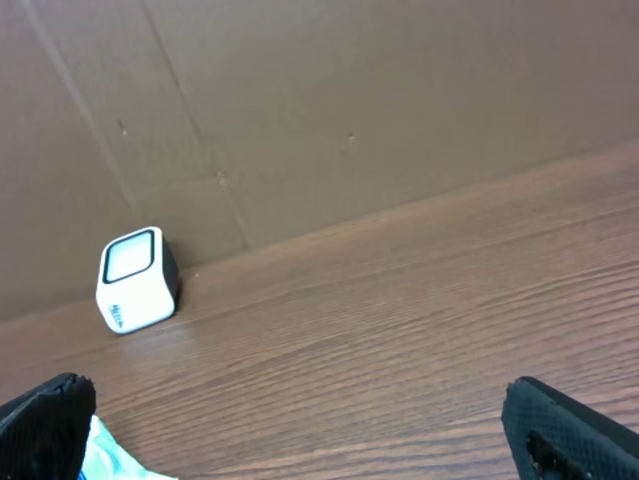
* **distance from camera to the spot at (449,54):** 54 centimeters
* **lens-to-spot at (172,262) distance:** 60 centimeters
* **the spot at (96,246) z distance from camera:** 67 centimeters
